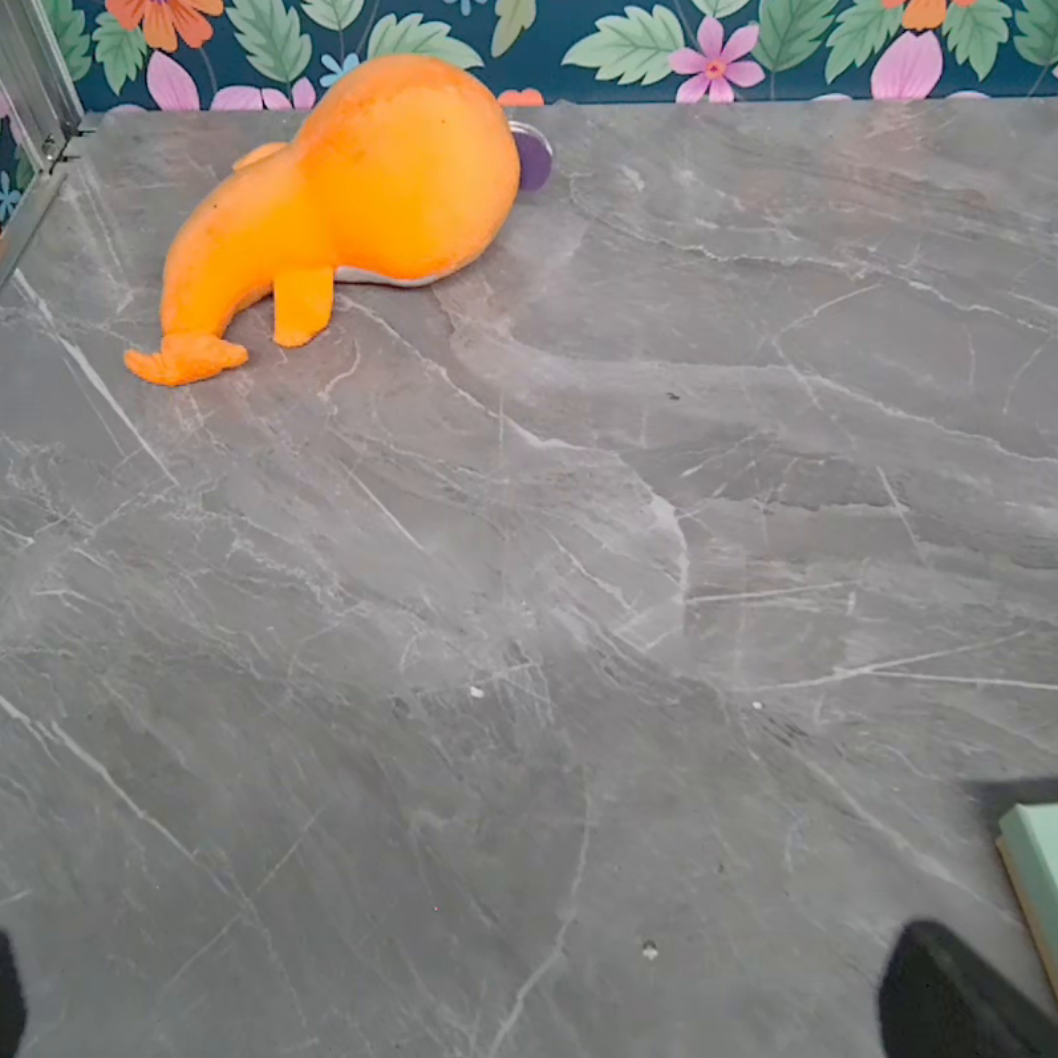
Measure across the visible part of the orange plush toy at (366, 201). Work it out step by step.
True size ≈ 21.9 cm
Edge pixels: (144, 378), (495, 99)
Size in the image = √((495 − 144)² + (378 − 99)²) = 448 px
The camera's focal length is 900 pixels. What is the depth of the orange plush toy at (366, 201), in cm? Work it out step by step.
Depth = focal length × true size / size in the image = 900 × 21.9 / 448 = 44.0 cm
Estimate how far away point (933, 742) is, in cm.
32.6
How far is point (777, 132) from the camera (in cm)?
55.5
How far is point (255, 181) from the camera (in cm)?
45.8
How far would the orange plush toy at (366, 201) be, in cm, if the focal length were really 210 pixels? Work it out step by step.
Depth = focal length × true size / size in the image = 210 × 21.9 / 448 = 10.3 cm
